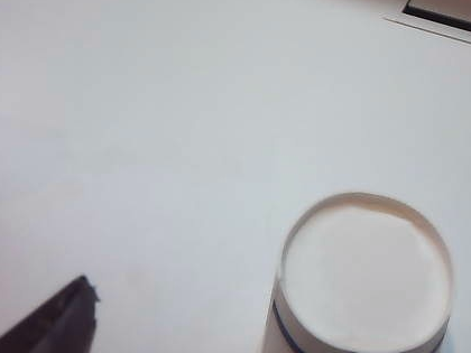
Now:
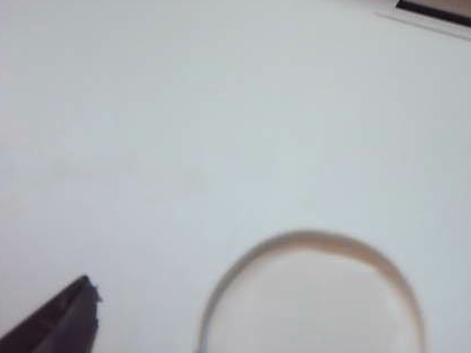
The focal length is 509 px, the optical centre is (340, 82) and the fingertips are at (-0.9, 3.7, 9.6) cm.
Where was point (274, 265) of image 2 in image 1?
[318, 227]
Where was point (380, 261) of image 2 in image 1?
[416, 218]
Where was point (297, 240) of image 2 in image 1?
[339, 201]
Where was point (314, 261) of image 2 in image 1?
[357, 219]
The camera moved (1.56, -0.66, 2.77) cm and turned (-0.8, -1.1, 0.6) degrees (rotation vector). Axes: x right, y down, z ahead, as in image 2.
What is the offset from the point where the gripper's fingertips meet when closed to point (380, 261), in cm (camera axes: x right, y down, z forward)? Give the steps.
In image 1: (416, 218)
Lens distortion: small
With the camera's turn undone = (416, 218) rotated by (0.8, 1.1, -0.6) degrees = (427, 210)
Shift in y = 210 − 261 = -51 px
Pixels from centre = 210 − 82 = 128 px
Depth = (focal length × move down − pixels from centre × move ahead) / shift = (509 × (-0.66) − 128 × 2.77) / (-51) = (-335.94 − 354.56) / (-51) = -690.5 / (-51) = 13.5 cm
Right of the camera = (x − centre x) × depth / focal length = (380 − 340) × 13.5 / 509 = 1.1 cm
Down from the camera = (y − centre y) × depth / focal length = (261 − 82) × 13.5 / 509 = 4.7 cm
Offset = (right, down, depth) − fingertips = (1.1, 4.7, 13.5) − (-0.9, 3.7, 9.6) = (2.0, 1.0, 3.9) cm
Between the fingers? no
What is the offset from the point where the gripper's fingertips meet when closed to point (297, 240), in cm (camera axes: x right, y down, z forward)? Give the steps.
In image 1: (339, 201)
Lens distortion: small
With the camera's turn undone = (339, 201) rotated by (0.8, 1.1, -0.6) degrees = (350, 194)
Shift in x = 350 − 297 = 53 px
Pixels from centre = 350 − 340 = 10 px
Depth = (focal length × move right − pixels from centre × move ahead) / shift = (509 × 1.56 − 10 × 2.77) / 53 = (794.04 − 27.7) / 53 = 766.34 / 53 = 14.5 cm
Right of the camera = (x − centre x) × depth / focal length = (297 − 340) × 14.5 / 509 = -1.2 cm
Down from the camera = (y − centre y) × depth / focal length = (240 − 82) × 14.5 / 509 = 4.5 cm
Offset = (right, down, depth) − fingertips = (-1.2, 4.5, 14.5) − (-0.9, 3.7, 9.6) = (-0.3, 0.8, 4.9) cm
Between the fingers? no
